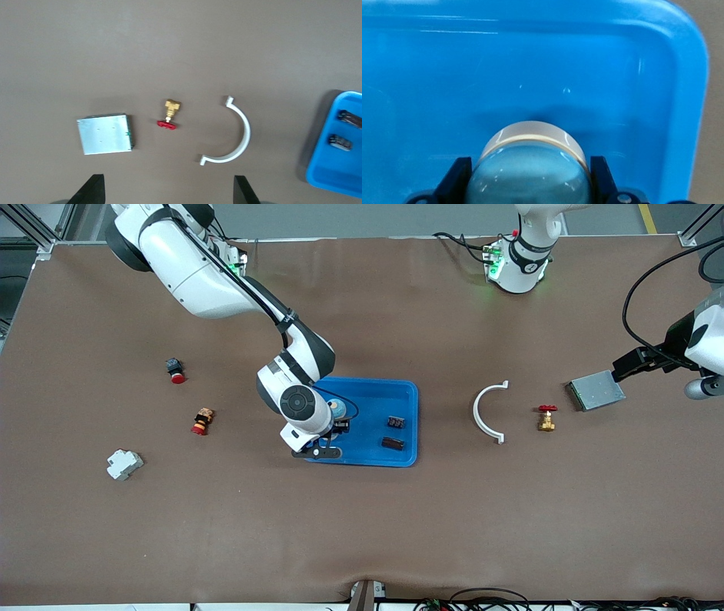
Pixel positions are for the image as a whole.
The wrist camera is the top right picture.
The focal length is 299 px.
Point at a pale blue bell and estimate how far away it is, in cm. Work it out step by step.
Position in the image: (529, 182)
Opposite edges: (468, 182), (590, 182)
Size in pixels = 590 - 468 = 122 px
Real size ≈ 5.4 cm
Distance = focal length * real size / size in pixels = 299 * 5.4 / 122 = 13.2 cm
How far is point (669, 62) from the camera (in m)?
0.142
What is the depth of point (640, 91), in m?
0.165
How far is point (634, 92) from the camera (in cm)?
16.7
